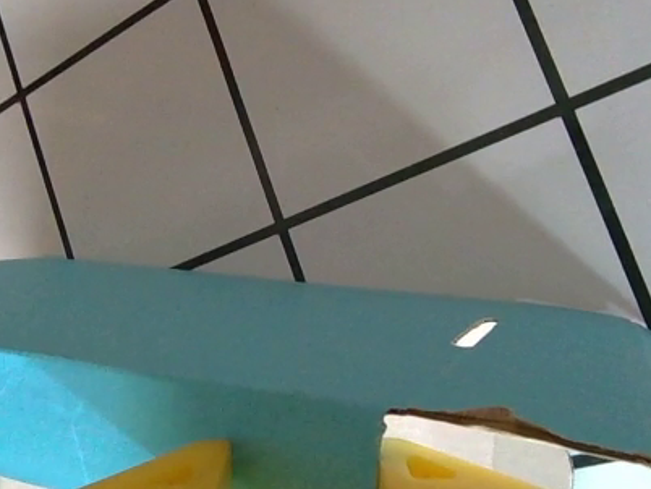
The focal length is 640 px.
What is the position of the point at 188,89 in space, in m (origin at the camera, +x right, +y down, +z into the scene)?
(-0.052, -0.059, 0.241)

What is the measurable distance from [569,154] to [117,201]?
6.69 inches

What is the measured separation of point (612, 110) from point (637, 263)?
0.044 m

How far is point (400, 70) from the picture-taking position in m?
0.210

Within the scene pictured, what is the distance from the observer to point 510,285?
200 mm

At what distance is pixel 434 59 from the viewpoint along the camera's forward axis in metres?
0.205

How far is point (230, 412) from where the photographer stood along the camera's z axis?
0.290 ft

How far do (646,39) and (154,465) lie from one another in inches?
6.84

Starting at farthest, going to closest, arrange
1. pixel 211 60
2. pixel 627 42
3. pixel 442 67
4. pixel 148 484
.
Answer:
pixel 211 60
pixel 442 67
pixel 627 42
pixel 148 484

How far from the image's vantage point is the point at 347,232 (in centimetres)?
22.0

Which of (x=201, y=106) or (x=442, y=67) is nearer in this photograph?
(x=442, y=67)

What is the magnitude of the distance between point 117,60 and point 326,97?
94mm

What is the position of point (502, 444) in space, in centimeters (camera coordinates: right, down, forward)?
(5.1, 5.7, 18.7)

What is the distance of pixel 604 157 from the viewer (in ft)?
0.618

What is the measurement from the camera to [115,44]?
0.832 feet

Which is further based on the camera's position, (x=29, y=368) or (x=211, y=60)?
(x=211, y=60)

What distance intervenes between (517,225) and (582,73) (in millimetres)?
48

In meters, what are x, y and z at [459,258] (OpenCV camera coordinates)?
(0.042, 0.004, 0.206)

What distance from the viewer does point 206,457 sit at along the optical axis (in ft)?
0.272

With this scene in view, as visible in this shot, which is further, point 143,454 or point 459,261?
point 459,261

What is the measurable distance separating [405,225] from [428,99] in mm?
41

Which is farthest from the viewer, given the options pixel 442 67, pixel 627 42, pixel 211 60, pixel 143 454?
pixel 211 60

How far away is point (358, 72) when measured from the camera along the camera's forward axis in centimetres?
21.5
